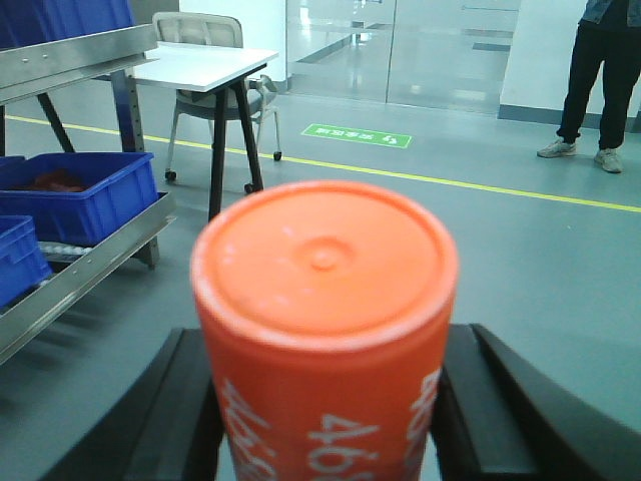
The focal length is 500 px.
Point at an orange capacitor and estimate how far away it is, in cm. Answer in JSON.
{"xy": [327, 331], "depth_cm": 7.1}
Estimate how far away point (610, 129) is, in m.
2.927
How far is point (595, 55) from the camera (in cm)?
281.1
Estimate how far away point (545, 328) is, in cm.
170.1
